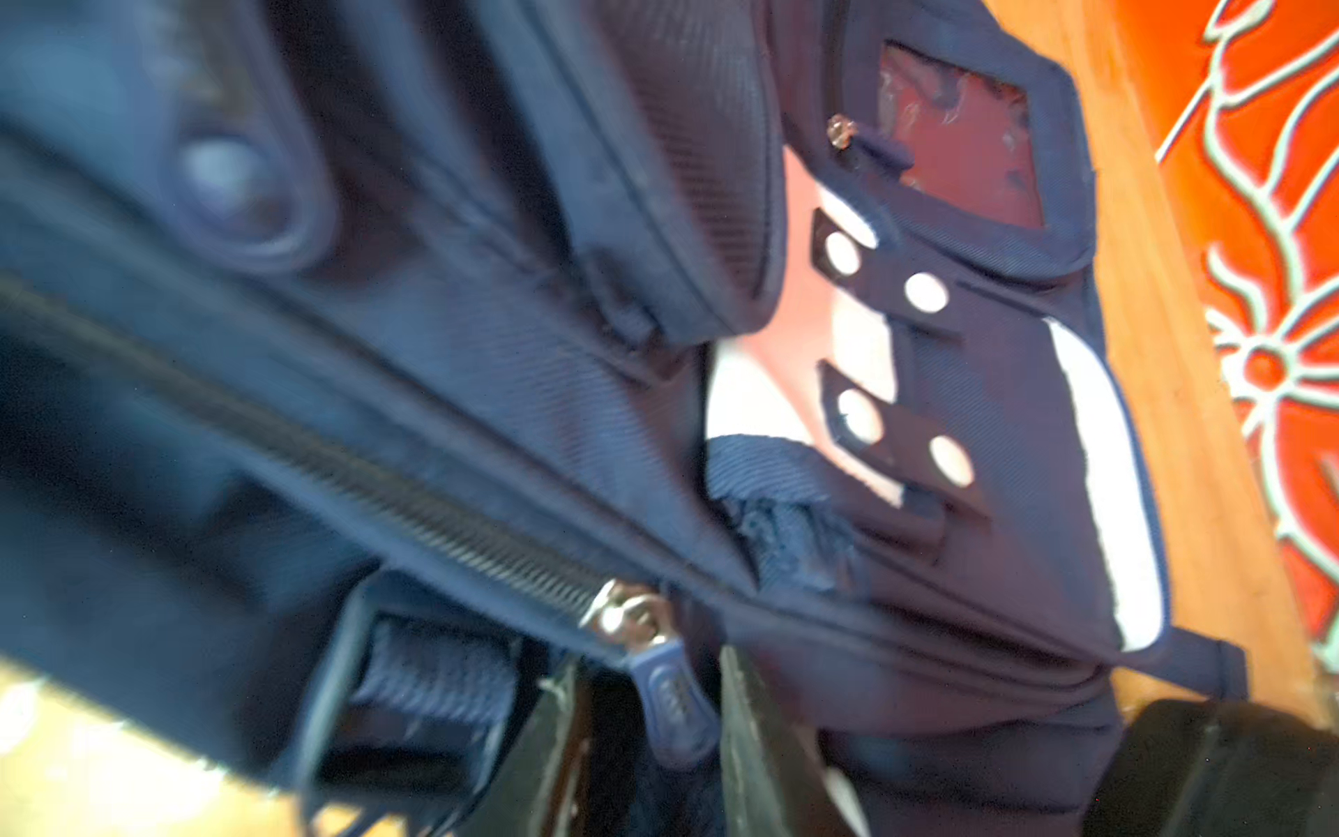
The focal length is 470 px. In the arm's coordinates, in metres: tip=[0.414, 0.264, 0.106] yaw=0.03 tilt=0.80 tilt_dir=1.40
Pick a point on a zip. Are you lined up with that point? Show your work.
Zip: at (593, 594)
Spot straight below the gripper: (648, 671)
Gap right in the image ≈ -0.014 m
Gap up in the image ≈ 0.014 m
Image right, in the arm's axes = (cos(yaw), sin(yaw)) = (cos(0.03), sin(0.03)) = (1.000, 0.030)
Image up, in the arm's axes = (-sin(yaw), cos(yaw)) = (-0.030, 1.000)
Move = gap right × image right + gap up × image up = -0.014 × (1.000, 0.030) + 0.014 × (-0.030, 1.000) = (-0.014, 0.014) m
Target = tip + move = (0.414, 0.264) + (-0.014, 0.014) = (0.400, 0.278) m
Length of the move = √((-0.014)² + 0.014²) = 0.01980 m
Lined up (within 0.02 m)? 0.01980 < 0.02, so yes
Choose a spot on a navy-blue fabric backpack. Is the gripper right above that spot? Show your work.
Navy-blue fabric backpack: at (634, 239)
Spot straight below the gripper: (648, 671)
Gap right in the image ≈ -0.011 m
Gap up in the image ≈ 0.062 m
Image right, in the arm's axes = (cos(yaw), sin(yaw)) = (cos(0.03), sin(0.03)) = (1.000, 0.030)
Image up, in the arm's axes = (-sin(yaw), cos(yaw)) = (-0.030, 1.000)
Move = gap right × image right + gap up × image up = -0.011 × (1.000, 0.030) + 0.062 × (-0.030, 1.000) = (-0.013, 0.062) m
Target = tip + move = (0.414, 0.264) + (-0.013, 0.062) = (0.401, 0.326) m
Length of the move = √((-0.013)² + 0.062²) = 0.063 m
Lined up (within 0.02 m)? 0.063 ≥ 0.02, so no
